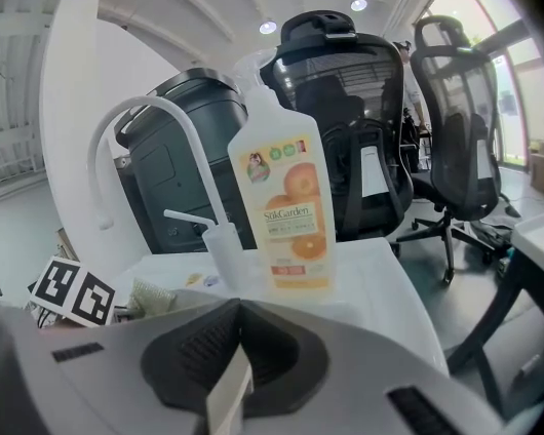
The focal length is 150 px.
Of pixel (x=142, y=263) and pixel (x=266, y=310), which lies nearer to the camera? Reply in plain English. Between pixel (x=142, y=263) and pixel (x=266, y=310), the one closer to the camera is pixel (x=266, y=310).
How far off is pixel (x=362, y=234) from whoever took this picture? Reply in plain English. From where the picture was taken, pixel (x=362, y=234) is about 21.2 inches away.
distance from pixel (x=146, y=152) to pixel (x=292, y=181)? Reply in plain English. A straight line from pixel (x=146, y=152) to pixel (x=292, y=181) would be 23.5 inches long.
